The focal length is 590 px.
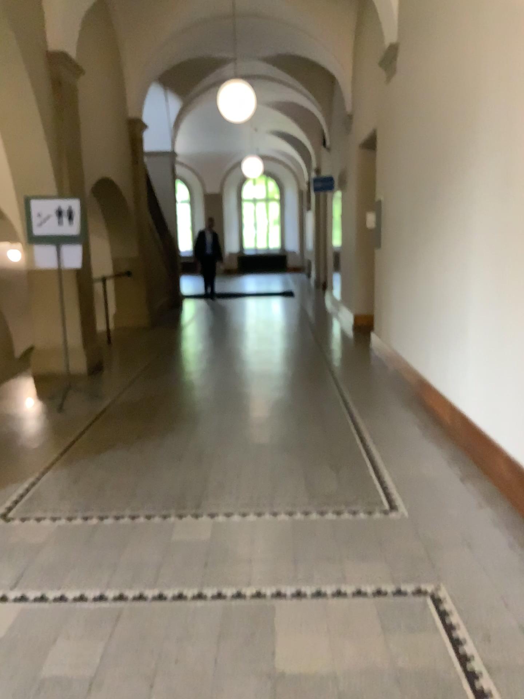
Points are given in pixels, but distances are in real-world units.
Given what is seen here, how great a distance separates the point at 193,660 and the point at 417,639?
0.82m

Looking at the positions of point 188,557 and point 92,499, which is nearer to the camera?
point 188,557

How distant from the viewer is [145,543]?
2.90 metres

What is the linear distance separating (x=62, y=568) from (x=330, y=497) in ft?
4.90

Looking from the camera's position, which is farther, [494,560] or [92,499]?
[92,499]

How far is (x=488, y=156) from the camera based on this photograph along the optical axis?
344 cm

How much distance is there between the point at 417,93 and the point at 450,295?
191 cm

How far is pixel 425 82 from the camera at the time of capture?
4.72m

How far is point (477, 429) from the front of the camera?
3.70m

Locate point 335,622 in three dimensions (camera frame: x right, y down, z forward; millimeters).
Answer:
(288, 1078, 2279)

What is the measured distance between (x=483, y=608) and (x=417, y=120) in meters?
3.93

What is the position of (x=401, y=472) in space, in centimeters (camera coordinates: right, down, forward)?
(89, 83, 378)

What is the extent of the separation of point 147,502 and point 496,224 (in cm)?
253

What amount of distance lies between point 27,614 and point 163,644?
60 centimetres

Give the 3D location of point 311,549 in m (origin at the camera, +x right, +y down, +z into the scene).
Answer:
(0.24, 0.99, 2.83)

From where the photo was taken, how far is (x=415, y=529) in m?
3.03

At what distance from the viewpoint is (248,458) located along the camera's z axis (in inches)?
159

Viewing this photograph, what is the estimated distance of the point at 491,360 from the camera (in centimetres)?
352

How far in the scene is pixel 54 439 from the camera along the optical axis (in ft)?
14.6

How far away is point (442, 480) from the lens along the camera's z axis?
3.64 meters
